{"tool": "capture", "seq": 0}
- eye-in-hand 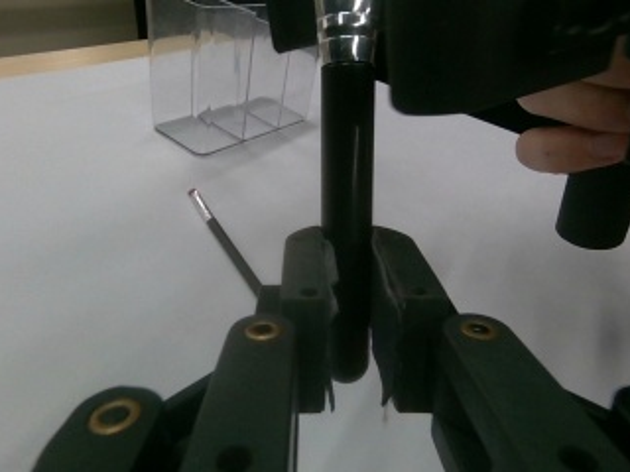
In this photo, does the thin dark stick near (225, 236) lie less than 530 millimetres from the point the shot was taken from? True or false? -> true
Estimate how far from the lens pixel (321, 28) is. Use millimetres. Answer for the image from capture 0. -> 84
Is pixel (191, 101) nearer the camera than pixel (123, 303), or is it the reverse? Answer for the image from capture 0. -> pixel (123, 303)
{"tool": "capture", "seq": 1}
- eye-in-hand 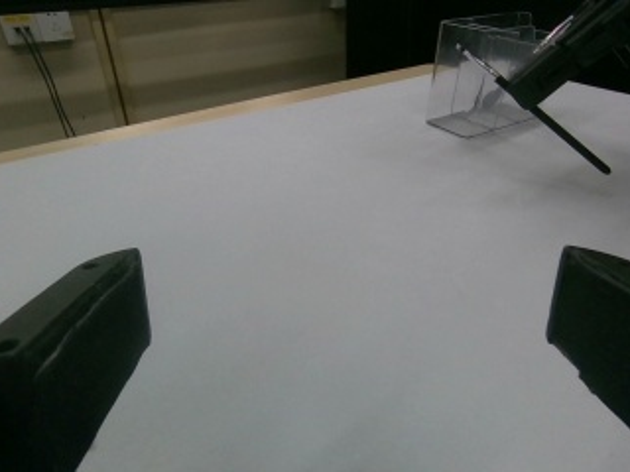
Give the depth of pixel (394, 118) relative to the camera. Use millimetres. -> 467
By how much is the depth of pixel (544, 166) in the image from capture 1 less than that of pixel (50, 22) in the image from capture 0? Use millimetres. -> 983
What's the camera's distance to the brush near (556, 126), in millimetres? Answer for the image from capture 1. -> 329
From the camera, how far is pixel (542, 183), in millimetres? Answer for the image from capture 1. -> 356
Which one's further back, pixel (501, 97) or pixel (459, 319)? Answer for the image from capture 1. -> pixel (501, 97)
